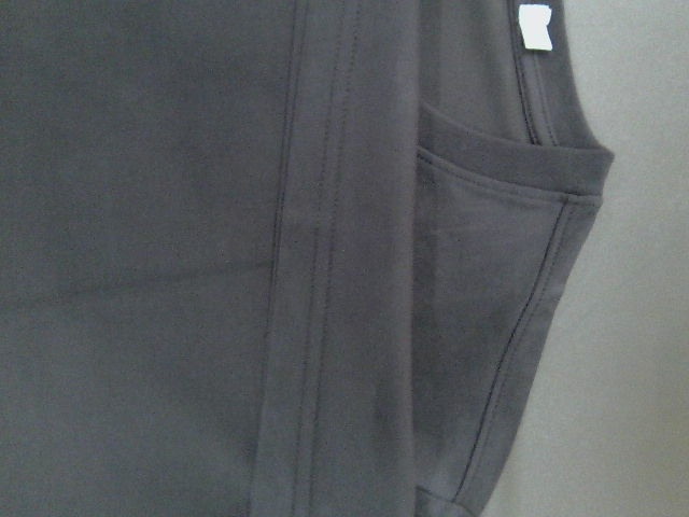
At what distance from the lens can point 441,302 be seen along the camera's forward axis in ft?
0.635

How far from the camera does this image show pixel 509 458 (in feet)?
0.635

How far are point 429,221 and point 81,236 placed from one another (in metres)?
0.133

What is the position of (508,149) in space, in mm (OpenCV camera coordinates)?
(65, -43, 197)

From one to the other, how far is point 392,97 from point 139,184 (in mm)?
104

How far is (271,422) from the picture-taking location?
7.38 inches

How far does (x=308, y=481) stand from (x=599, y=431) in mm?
115

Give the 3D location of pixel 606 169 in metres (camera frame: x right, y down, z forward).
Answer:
(0.103, -0.035, 0.197)

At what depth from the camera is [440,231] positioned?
0.195m

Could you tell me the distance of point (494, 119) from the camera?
0.198m

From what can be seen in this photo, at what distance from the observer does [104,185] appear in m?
0.190

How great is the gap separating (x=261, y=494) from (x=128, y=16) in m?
0.191

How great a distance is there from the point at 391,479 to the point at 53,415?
12.9 cm

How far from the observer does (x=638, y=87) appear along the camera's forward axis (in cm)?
20.2

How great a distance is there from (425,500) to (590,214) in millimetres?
128

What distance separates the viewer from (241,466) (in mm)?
186

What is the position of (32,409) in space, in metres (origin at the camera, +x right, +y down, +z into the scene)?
(-0.116, 0.057, 0.185)

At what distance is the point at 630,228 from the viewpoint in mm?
200
